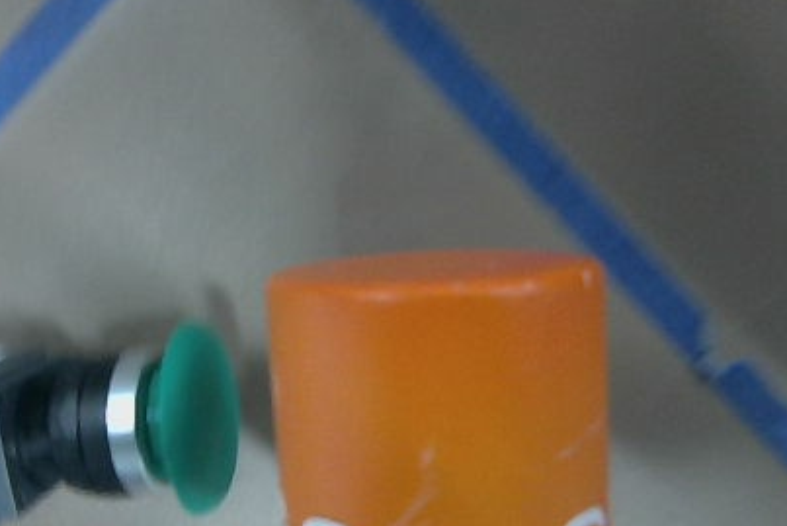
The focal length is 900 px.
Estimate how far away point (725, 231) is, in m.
0.21
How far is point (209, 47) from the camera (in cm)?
20.2
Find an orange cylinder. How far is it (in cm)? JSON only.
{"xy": [432, 482], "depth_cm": 10.4}
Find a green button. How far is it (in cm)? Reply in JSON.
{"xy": [34, 435], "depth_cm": 19.3}
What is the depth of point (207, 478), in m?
0.20
